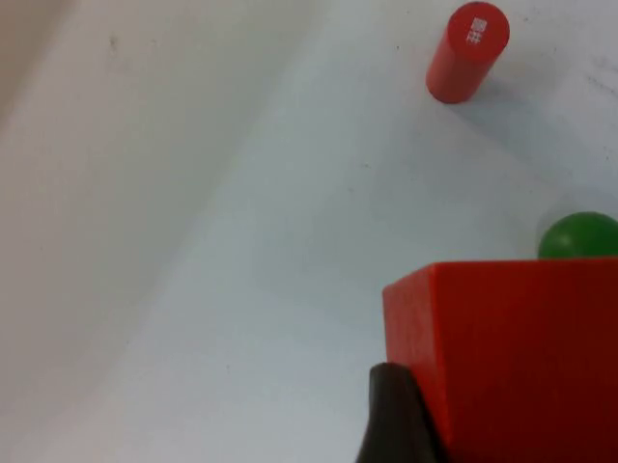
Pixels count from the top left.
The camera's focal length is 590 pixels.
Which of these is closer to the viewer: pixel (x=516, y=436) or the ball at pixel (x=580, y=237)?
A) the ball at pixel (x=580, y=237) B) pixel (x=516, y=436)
B

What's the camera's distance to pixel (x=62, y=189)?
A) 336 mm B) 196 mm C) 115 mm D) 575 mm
A

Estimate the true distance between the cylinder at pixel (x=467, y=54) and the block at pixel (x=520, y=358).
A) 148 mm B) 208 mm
B

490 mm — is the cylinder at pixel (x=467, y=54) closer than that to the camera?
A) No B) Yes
B

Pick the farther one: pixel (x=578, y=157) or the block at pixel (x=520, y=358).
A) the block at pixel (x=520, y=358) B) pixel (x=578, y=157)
B

